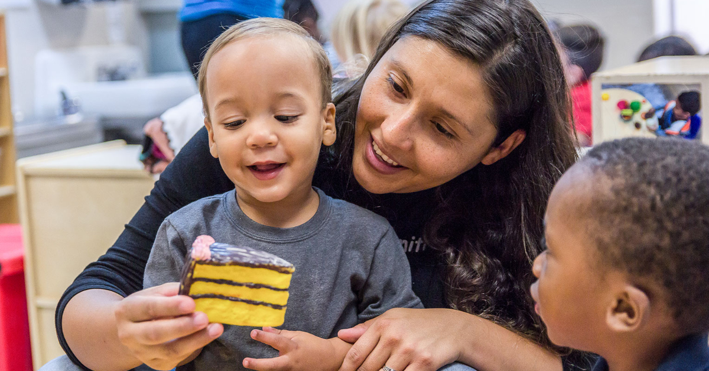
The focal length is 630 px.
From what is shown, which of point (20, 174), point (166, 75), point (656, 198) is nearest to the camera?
point (656, 198)

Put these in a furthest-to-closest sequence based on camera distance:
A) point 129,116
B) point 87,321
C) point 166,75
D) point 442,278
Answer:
1. point 166,75
2. point 129,116
3. point 442,278
4. point 87,321

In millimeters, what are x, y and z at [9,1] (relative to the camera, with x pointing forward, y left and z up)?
(4320, 2370, 1263)

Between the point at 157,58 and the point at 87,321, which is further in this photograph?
the point at 157,58

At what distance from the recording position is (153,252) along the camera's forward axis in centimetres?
115

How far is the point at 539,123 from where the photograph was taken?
1374 millimetres

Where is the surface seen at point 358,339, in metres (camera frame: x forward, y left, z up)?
(1.12, -0.01, -0.28)

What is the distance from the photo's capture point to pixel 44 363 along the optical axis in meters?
2.40

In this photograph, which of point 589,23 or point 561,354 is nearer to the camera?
point 561,354

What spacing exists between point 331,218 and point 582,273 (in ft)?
1.60

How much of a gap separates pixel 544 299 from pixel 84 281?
2.82 feet

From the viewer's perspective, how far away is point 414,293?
1286 millimetres

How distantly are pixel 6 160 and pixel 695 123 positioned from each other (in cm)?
389

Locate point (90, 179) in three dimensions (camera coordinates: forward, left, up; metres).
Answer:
(2.36, 0.99, 0.02)

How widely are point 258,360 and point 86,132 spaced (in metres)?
3.72

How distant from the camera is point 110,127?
4488 millimetres

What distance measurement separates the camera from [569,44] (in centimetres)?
383

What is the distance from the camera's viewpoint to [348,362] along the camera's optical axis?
43.6 inches

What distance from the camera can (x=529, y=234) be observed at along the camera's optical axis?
1365 mm

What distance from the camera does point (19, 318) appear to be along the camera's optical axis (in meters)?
2.30

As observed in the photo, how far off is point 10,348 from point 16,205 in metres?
2.30

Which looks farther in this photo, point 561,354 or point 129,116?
point 129,116

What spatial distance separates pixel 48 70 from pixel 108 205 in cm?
275
